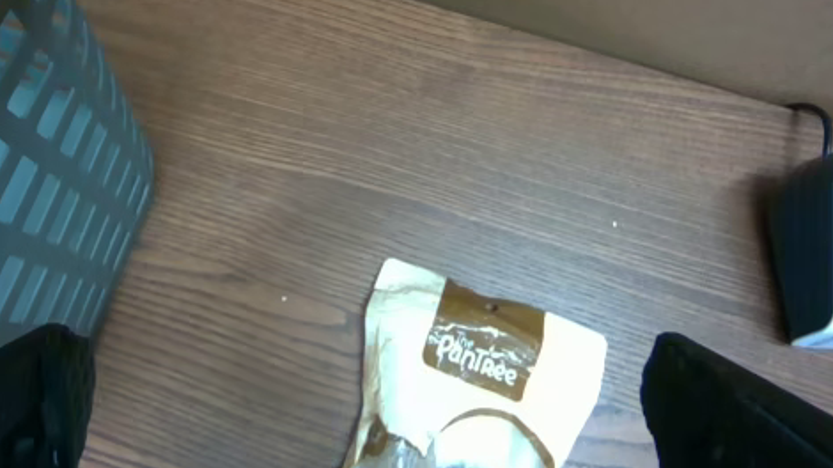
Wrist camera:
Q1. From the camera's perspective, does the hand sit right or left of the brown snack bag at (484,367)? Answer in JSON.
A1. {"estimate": "left"}

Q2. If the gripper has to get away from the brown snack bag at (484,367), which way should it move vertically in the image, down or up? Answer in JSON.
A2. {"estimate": "up"}

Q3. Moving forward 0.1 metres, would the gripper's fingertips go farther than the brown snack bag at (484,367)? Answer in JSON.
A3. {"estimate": false}

